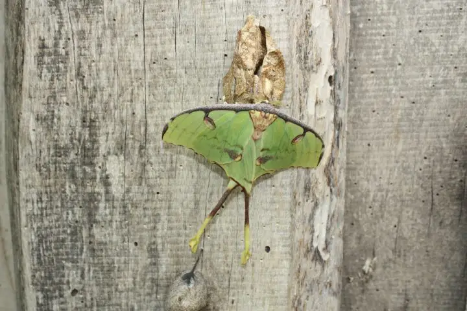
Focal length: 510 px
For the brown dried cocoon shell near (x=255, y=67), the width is 4 cm.
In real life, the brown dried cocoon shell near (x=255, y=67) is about 6 cm long.
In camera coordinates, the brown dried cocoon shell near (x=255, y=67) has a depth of 37 cm.
